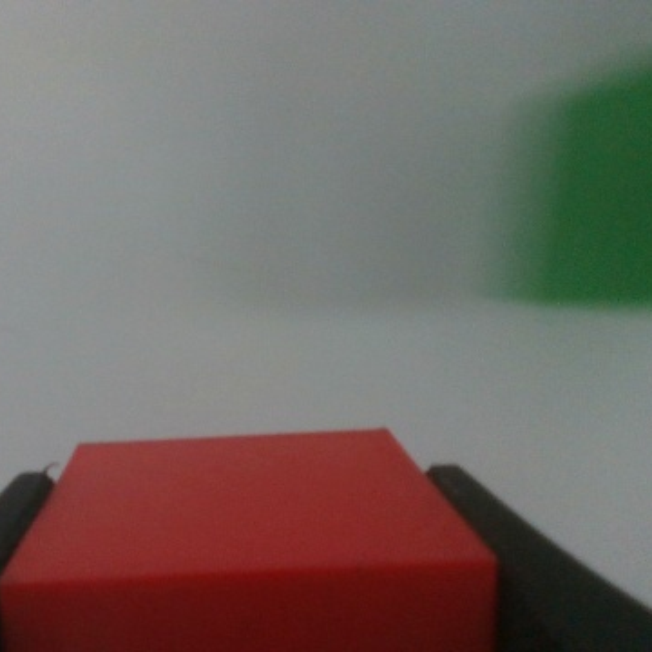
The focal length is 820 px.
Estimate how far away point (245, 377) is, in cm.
21.1
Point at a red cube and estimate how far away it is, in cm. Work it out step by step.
Position in the image: (267, 542)
Endpoints: (22, 540), (479, 540)
Size in pixels = 479 − 22 = 457 px
Physical size ≈ 5.3 cm
Distance = focal length × physical size ÷ size in pixels = 820 × 5.3 ÷ 457 = 9.5 cm
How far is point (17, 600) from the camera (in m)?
0.088
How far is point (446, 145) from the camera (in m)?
0.208
